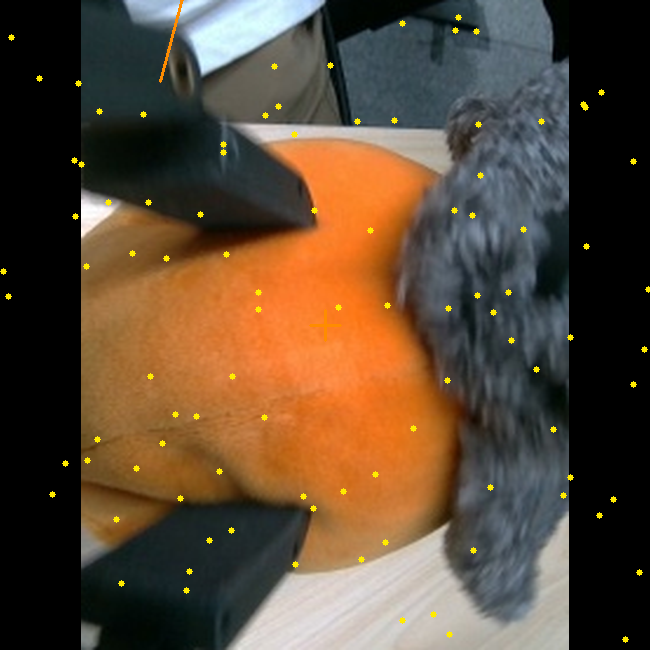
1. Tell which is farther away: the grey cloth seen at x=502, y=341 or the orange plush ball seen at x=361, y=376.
orange plush ball
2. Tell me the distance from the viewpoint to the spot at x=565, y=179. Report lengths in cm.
10.2
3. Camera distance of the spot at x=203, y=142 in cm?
6.5
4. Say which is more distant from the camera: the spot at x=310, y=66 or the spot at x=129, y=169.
spot at x=310, y=66
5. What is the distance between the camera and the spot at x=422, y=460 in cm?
8.6
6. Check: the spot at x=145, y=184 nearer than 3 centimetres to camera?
No
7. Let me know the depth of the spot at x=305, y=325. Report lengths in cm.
8.0
